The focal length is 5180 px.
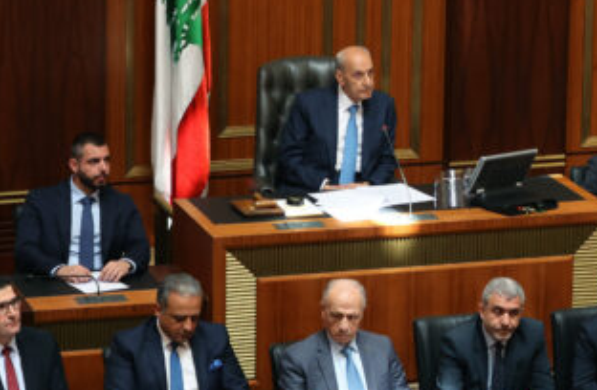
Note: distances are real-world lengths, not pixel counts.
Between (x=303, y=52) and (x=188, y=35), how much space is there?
1151 millimetres

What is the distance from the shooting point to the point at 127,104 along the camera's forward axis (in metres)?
21.2

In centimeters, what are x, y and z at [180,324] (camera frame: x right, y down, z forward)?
(-38, 41, 1660)

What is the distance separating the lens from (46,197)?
18.9 metres

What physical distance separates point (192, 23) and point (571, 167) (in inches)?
102

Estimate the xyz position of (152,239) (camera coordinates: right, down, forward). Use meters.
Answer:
(-0.61, 0.19, 21.49)

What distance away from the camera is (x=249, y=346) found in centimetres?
1857

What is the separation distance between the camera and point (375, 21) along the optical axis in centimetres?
2172

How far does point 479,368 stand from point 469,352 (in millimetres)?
62

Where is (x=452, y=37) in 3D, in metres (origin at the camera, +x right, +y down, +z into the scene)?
(0.65, -0.66, 21.80)

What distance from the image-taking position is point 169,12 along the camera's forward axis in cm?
2059

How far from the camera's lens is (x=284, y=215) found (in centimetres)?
1884

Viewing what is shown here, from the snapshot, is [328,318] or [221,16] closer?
[328,318]

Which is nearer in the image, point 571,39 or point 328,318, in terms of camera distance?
point 328,318

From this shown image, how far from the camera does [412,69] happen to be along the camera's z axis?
21.9 metres

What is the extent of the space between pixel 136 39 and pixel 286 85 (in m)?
1.17

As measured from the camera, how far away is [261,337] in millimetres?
18612

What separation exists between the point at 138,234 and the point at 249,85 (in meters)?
2.51

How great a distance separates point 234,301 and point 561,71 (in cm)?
395

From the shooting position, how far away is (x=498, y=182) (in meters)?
19.0
